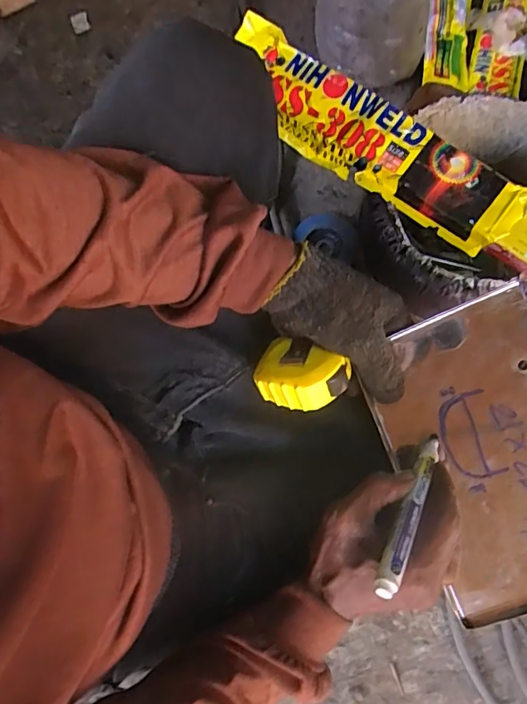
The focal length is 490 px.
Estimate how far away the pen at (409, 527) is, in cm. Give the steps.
Edge pixels: (435, 436), (381, 598)
True size parallel to the image plane ~ 11.7 cm
Apparent size = sqrt((435 - 381)**2 + (598 - 436)**2) = 171 px
Depth = focal length * true size / apparent size = 490 * 11.7 / 171 = 33.5 cm
